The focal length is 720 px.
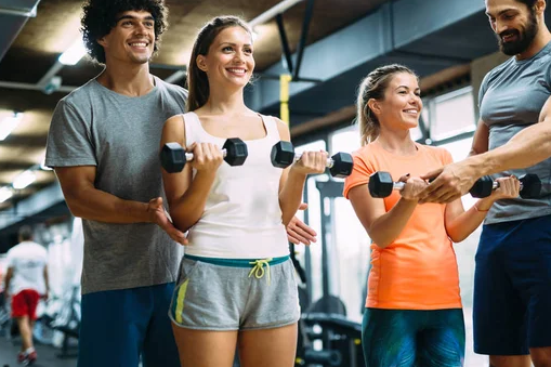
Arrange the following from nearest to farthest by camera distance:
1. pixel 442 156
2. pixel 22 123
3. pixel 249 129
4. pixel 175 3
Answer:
pixel 249 129 → pixel 442 156 → pixel 175 3 → pixel 22 123

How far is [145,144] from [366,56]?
15.9 ft

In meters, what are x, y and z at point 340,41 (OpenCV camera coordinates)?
(0.64, -1.39, 6.99)

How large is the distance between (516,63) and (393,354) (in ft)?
2.98

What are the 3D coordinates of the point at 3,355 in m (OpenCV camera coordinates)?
(-3.73, 2.36, 9.98)

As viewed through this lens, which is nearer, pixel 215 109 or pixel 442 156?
pixel 215 109

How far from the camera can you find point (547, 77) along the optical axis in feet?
6.33

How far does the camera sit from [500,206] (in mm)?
2032

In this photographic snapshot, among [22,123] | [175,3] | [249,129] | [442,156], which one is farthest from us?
[22,123]

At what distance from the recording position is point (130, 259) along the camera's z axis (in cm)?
187

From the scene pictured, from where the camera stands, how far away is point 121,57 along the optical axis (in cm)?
195

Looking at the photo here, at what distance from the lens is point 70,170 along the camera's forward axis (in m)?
1.86

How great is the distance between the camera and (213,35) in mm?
1906

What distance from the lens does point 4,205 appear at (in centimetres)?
1880

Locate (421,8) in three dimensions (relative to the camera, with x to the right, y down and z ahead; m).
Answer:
(1.20, -1.44, 5.86)

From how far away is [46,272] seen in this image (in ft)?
28.3

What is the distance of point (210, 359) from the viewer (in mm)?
1637

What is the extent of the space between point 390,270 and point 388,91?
1.85 ft

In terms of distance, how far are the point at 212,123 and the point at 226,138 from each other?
6 cm

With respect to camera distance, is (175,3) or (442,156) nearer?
(442,156)

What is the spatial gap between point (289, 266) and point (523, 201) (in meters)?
0.69

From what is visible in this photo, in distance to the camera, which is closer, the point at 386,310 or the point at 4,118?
the point at 386,310

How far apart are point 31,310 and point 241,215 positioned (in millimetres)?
7277
